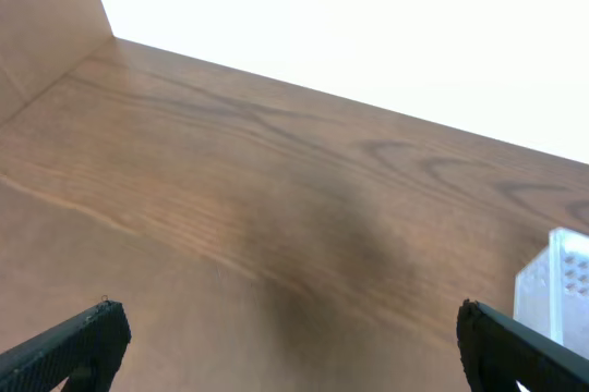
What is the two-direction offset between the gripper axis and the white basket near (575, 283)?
right by 31.7cm, down by 18.4cm

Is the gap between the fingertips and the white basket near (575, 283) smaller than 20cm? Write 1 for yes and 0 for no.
0

